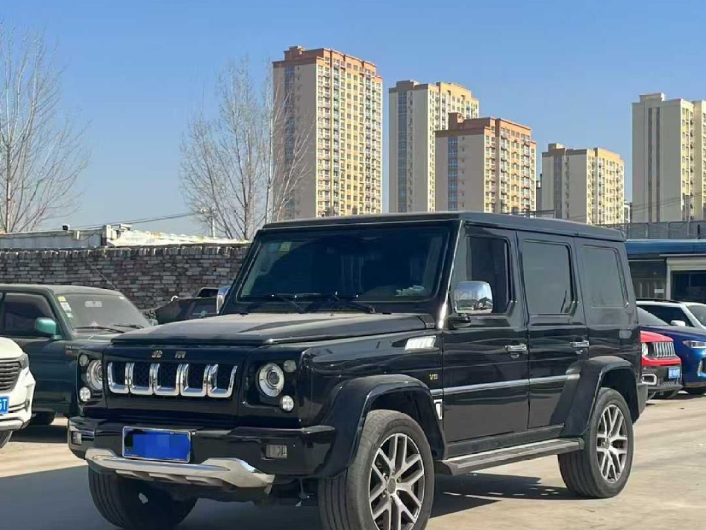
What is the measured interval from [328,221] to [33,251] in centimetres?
2040

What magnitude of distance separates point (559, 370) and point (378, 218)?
5.89 feet

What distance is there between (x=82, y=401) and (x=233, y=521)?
1518 millimetres

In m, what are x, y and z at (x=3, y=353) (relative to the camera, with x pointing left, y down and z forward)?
(3.43, 0.87, 10.31)

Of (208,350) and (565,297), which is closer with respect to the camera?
(208,350)

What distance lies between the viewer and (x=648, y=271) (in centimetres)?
2455

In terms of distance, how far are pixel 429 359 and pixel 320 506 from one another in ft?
4.00

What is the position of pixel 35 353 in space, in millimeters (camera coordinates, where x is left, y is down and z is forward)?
(3606, 1006, 11914)

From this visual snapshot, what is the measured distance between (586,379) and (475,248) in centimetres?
155

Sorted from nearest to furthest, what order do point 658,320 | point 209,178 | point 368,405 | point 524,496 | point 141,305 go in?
1. point 368,405
2. point 524,496
3. point 658,320
4. point 141,305
5. point 209,178

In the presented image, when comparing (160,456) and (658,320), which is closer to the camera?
(160,456)

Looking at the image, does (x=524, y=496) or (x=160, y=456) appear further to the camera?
(x=524, y=496)

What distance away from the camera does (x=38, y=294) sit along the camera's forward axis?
12242 mm

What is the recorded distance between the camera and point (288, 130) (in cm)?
5181

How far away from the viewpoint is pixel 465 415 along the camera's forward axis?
6.68m

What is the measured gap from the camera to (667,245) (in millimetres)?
24516

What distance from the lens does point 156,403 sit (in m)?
6.00

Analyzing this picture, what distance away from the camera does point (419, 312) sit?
666cm

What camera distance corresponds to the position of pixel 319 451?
18.2ft

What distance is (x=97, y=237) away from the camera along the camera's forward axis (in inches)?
1062

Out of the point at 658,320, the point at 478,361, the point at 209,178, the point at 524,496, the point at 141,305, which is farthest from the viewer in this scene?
the point at 209,178

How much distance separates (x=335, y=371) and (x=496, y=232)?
2047mm

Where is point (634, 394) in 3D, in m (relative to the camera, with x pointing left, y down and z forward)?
(-2.32, 1.07, 8.63)
